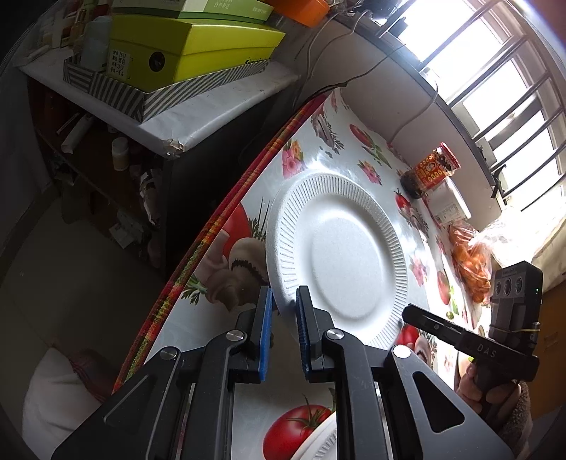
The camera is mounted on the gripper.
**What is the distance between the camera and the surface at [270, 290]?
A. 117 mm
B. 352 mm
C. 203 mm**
A. 117 mm

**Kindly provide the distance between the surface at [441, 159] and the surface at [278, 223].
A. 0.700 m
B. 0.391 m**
B. 0.391 m

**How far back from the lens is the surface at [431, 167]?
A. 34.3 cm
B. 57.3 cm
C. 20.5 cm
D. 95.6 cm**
A. 34.3 cm

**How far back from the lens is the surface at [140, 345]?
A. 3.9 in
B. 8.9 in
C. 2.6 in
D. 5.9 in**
A. 3.9 in

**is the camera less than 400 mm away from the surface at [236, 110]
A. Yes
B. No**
A. Yes

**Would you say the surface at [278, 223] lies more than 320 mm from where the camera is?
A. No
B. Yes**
A. No

